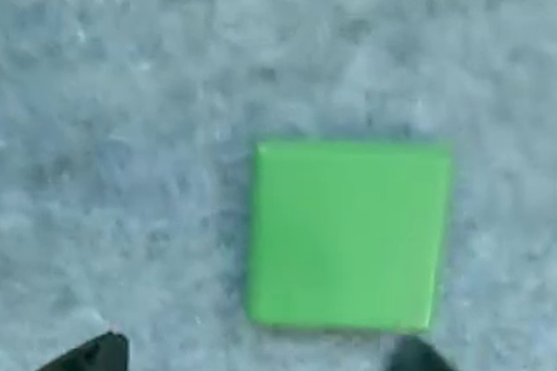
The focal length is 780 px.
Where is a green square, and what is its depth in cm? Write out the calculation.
Location: (349, 222)
Endpoints: (252, 231), (441, 239)
Span in the image = sqrt((441 - 252)**2 + (239 - 231)**2) = 189 px
Real span ~ 3.5 cm
Depth = focal length * real span / span in the image = 780 * 3.5 / 189 = 14.4 cm
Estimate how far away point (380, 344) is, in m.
0.161
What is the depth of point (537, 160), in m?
0.151
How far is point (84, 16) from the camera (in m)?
0.152
